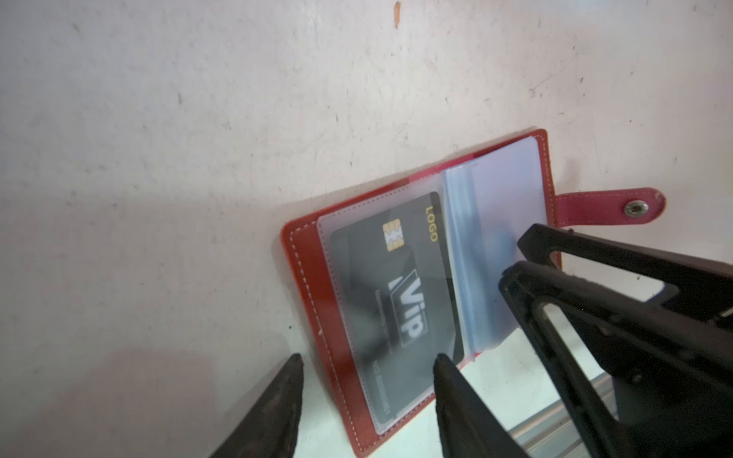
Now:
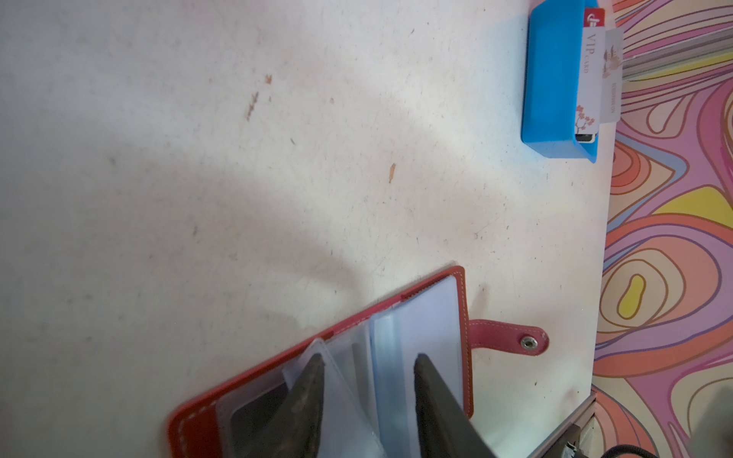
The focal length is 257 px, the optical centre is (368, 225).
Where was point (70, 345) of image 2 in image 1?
[101, 211]
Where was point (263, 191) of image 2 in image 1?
[240, 49]
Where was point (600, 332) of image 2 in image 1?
out of view
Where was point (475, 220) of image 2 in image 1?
[530, 72]
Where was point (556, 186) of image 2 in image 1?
[663, 15]
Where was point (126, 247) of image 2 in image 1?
[118, 118]
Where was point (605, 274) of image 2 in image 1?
out of view
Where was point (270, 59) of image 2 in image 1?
out of view
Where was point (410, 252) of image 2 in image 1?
[440, 115]
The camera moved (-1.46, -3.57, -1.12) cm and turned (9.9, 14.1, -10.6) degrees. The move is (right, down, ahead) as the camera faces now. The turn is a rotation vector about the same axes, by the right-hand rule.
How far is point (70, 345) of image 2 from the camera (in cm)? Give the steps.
In image 1: (101, 211)
Lens distortion: small
Without the rotation = (101, 211) rotated by (-9.9, -14.1, 10.6) degrees = (-67, 184)
Disparity in y = 184 − 345 = -161 px
Pixels from centre = 184 − 225 = -41 px
Depth = (focal length × move down − pixels from centre × move ahead) ÷ disparity = (257 × (-3.57) − (-41) × (-1.12)) ÷ (-161) = (-917.49 − 45.92) ÷ (-161) = -963.41 ÷ (-161) = 6.0 cm
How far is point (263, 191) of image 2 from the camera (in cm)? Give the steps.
In image 1: (240, 49)
Lens distortion: small, but non-square pixels can throw off triangulation
Depth ≈ 9.0 cm
